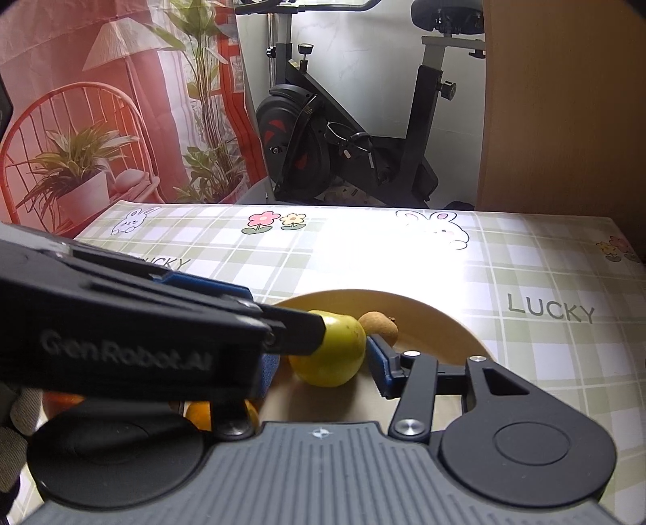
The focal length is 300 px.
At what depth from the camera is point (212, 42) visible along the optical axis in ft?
2.44

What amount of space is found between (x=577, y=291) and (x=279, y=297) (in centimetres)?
27.7

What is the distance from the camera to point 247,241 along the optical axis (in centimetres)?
33.3

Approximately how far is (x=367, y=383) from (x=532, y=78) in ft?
1.37

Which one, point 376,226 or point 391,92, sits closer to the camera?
point 376,226

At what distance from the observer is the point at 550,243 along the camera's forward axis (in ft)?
0.85

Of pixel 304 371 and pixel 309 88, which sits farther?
pixel 309 88

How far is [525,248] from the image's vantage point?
10.18 inches

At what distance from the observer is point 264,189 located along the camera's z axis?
1.22 meters

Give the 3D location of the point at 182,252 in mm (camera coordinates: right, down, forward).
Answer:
(-165, -17, 336)

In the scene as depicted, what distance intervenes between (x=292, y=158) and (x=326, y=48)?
537 millimetres

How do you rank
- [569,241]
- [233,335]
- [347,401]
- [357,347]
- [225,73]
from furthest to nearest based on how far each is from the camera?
[225,73]
[569,241]
[347,401]
[357,347]
[233,335]

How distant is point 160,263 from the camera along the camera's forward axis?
12.79 inches

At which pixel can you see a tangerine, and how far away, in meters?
(200, 414), 0.133 meters

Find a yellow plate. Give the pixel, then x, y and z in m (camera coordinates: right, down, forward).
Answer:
(436, 323), at (0.076, 0.037, 0.183)

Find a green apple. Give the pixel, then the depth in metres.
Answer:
[331, 351], 0.144 metres

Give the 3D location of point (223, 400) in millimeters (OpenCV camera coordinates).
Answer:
(-22, 30, 61)

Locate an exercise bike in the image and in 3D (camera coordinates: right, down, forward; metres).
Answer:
(343, 141), at (0.061, -0.320, 0.731)

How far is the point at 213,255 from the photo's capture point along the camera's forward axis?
1.059 ft

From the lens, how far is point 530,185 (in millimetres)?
360
